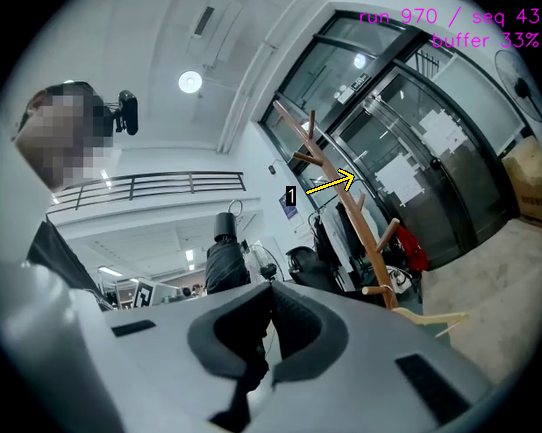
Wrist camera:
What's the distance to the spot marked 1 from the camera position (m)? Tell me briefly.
The spot marked 1 lies at roughly 1.70 m from the camera.
